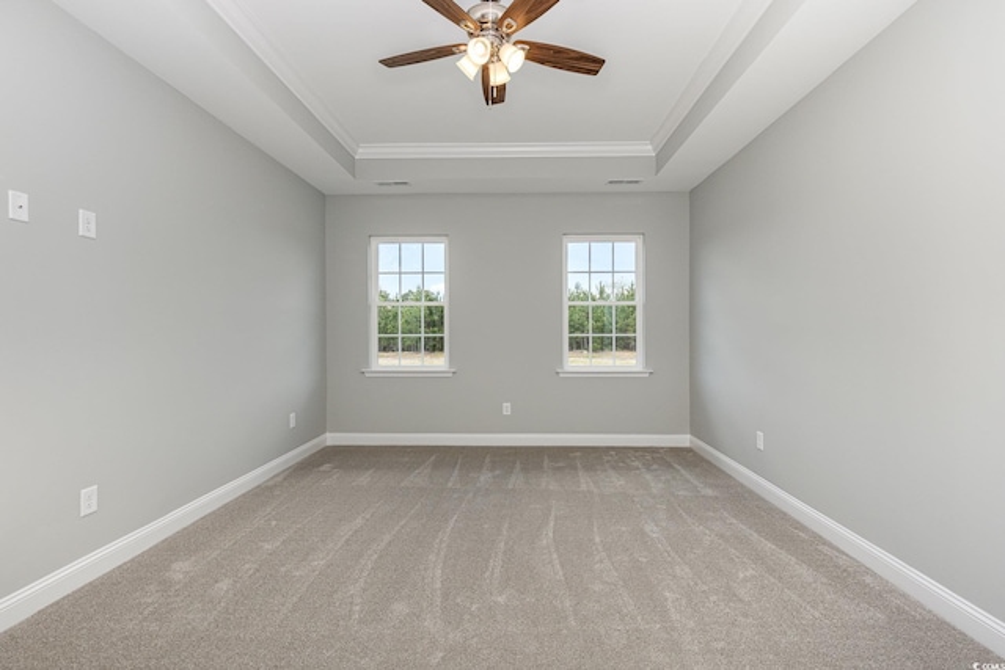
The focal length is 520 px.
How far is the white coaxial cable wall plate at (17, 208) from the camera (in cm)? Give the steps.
Opposite edges: (18, 191), (18, 221)
Actual size ≈ 12.2 cm
Size in the image = 221 - 191 = 30 px
Distance = focal length * actual size / size in the image = 520 * 12.2 / 30 = 211.5 cm
